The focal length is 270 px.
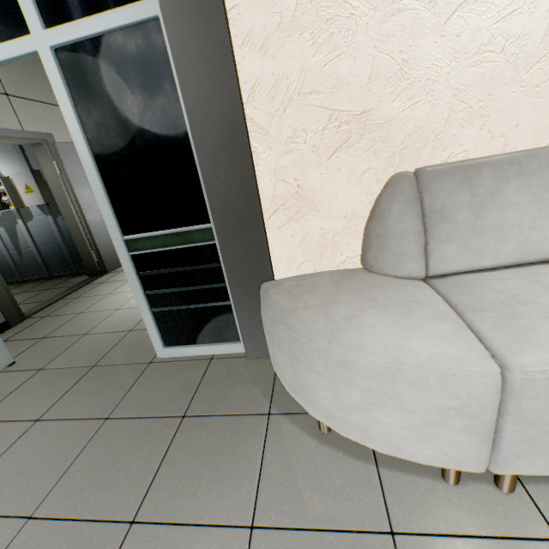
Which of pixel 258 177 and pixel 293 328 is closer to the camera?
pixel 293 328

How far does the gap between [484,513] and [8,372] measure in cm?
327

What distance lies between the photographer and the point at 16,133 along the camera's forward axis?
349 centimetres

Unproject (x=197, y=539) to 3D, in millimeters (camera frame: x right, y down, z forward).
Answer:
(-286, 988, 1021)

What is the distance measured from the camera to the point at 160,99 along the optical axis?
4.86 ft

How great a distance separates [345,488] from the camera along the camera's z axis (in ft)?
3.60

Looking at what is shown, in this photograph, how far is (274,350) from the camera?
4.36 feet

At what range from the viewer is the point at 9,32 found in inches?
56.7

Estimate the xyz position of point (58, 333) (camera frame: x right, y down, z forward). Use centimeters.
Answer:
(-225, 61, 286)

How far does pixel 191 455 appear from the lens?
1338mm

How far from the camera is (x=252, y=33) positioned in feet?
4.16

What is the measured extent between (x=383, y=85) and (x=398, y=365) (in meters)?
1.25

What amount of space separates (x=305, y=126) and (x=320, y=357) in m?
1.12

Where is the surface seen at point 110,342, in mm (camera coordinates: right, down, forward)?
(-1496, 621, 2500)

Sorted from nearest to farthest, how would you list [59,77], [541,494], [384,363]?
1. [384,363]
2. [541,494]
3. [59,77]

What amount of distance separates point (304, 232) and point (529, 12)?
1.30m

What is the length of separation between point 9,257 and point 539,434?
6.99m

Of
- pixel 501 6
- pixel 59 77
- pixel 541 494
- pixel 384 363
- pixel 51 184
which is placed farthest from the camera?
pixel 51 184

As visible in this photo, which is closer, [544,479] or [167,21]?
[544,479]

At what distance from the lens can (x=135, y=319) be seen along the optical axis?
113 inches

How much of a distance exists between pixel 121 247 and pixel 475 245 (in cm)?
200

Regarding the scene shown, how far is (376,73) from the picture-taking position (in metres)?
1.27

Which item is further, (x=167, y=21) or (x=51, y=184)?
(x=51, y=184)
